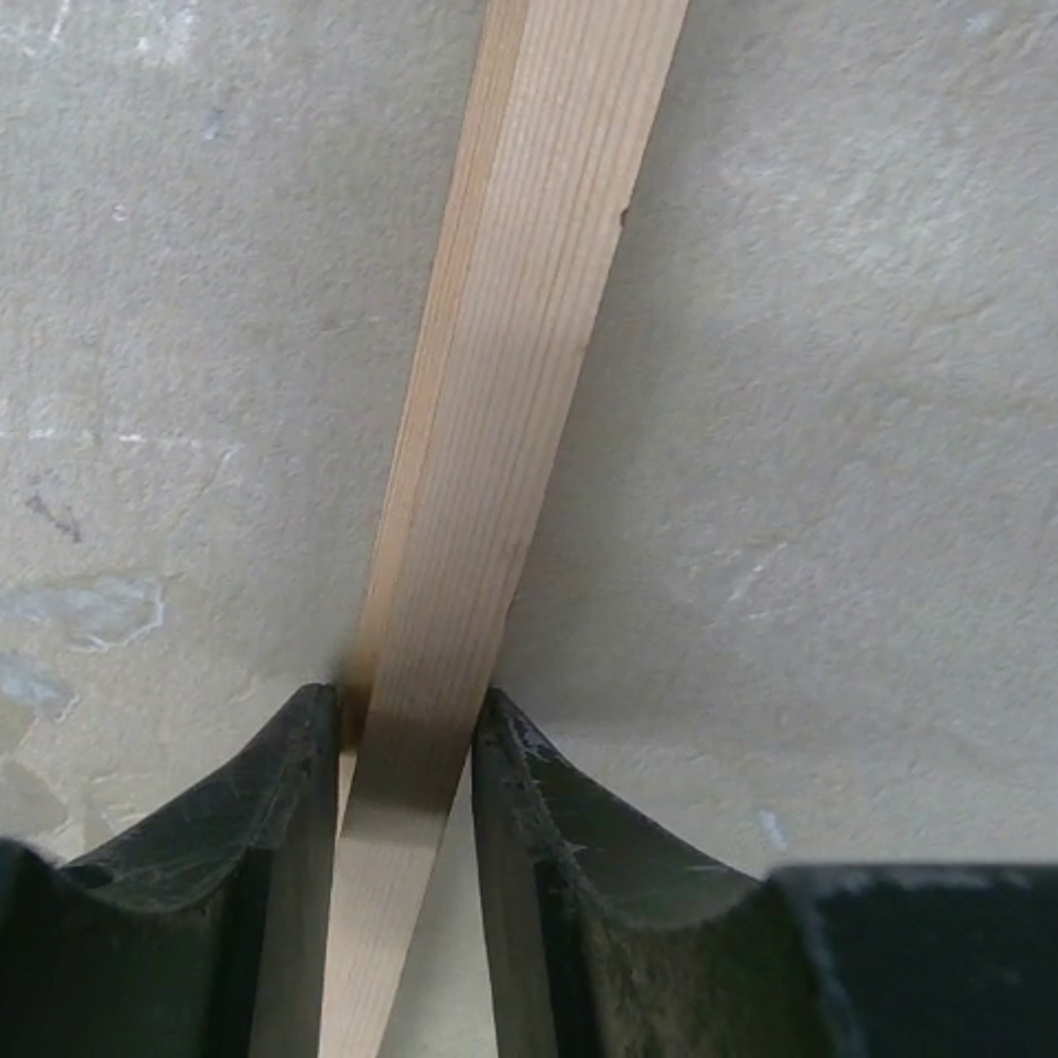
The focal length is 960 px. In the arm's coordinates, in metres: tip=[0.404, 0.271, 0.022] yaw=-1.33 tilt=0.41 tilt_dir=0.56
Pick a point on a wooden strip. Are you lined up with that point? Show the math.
Wooden strip: at (574, 54)
Going straight down, the gripper lands at: (406, 711)
Error right in the picture ≈ 0.019 m
Error up in the picture ≈ 0.090 m
Picture right, in the arm's axes = (cos(yaw), sin(yaw)) = (cos(-1.33), sin(-1.33)) = (0.238, -0.971)
Picture up, in the arm's axes = (-sin(yaw), cos(yaw)) = (0.971, 0.238)
Move = error right × picture right + error up × picture up = 0.019 × (0.238, -0.971) + 0.090 × (0.971, 0.238) = (0.092, 0.003) m
Target = tip + move = (0.404, 0.271) + (0.092, 0.003) = (0.496, 0.274) m
Distance to move = √(0.092² + 0.003²) = 0.092 m
Lined up (within 0.02 m)? 0.092 ≥ 0.02, so no
